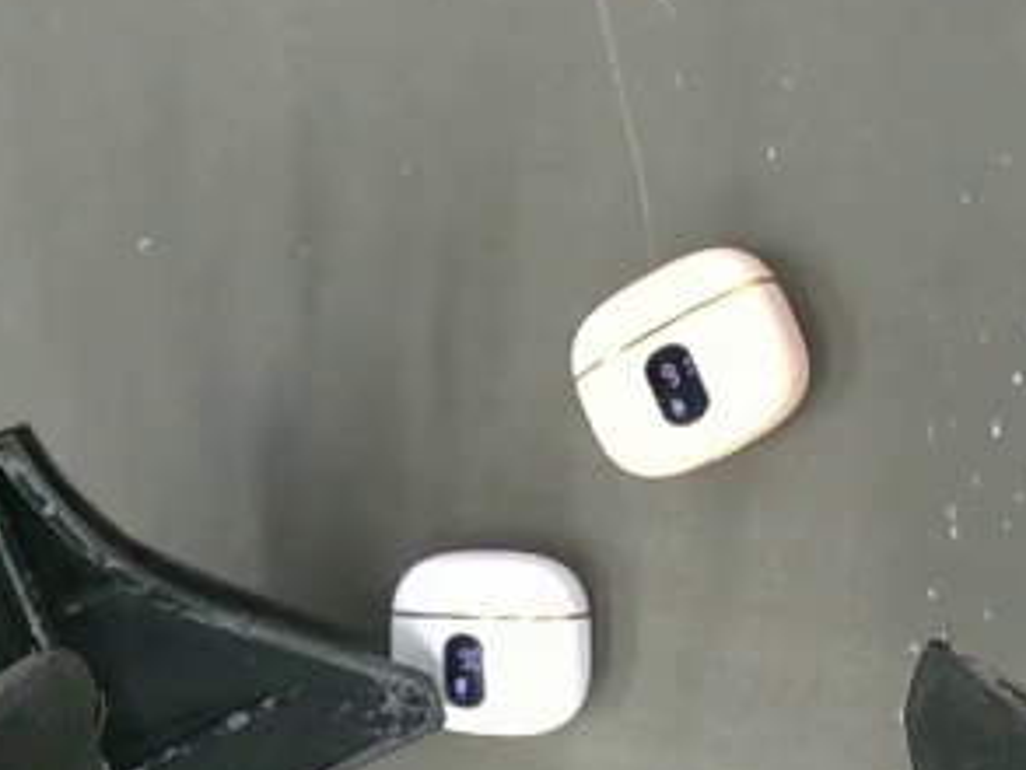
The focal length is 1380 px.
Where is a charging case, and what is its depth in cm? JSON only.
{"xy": [491, 624], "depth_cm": 33.3}
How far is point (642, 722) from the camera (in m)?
0.339
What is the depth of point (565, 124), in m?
0.348
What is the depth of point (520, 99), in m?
0.354
